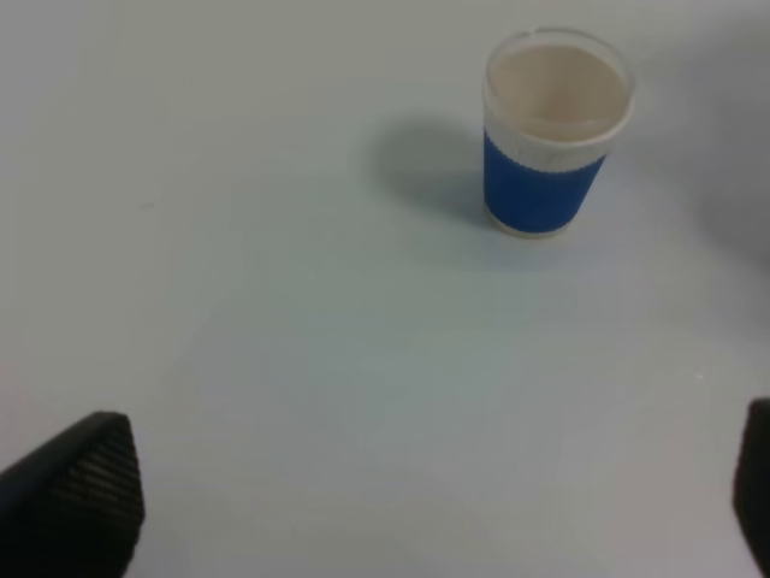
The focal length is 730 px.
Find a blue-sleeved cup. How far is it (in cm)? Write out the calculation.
Pixel: (560, 84)
Opposite edges: (559, 29), (559, 231)
Span in the image = 231 - 29 = 202 px
Actual span ~ 10.7 cm
Distance from the camera = focal length * actual span / span in the image = 730 * 10.7 / 202 = 38.7 cm
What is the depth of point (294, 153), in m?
0.449
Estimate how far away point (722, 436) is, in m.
0.351
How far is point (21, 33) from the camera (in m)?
0.511
